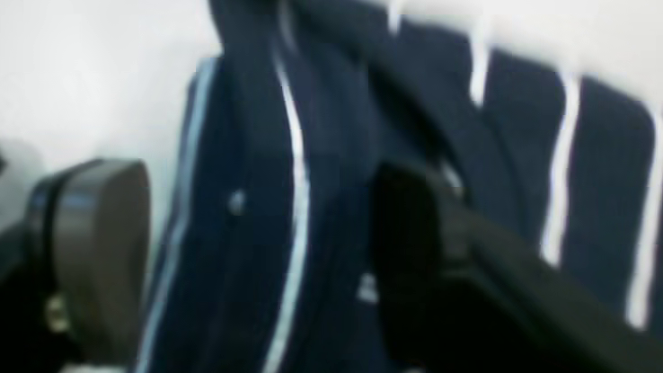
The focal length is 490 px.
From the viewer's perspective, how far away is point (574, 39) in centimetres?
20.8

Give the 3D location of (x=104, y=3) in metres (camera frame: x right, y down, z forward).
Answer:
(-0.078, -0.063, 0.164)

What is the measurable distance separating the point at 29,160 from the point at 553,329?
157 millimetres

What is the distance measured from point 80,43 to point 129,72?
0.76 inches

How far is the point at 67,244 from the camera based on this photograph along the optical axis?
75 mm

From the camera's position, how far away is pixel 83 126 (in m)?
0.158

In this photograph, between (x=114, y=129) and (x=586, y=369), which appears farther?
(x=114, y=129)

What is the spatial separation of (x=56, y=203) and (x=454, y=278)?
0.067m

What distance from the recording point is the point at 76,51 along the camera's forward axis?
160 millimetres

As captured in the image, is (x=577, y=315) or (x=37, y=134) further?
(x=37, y=134)

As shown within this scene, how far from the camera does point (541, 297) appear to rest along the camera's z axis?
72 millimetres

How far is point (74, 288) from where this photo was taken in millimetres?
77

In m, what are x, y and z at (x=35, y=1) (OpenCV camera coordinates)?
(-0.101, -0.063, 0.159)

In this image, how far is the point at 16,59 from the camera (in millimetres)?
155

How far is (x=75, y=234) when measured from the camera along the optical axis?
0.076m

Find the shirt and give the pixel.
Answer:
(621, 214)

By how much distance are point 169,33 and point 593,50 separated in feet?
0.525
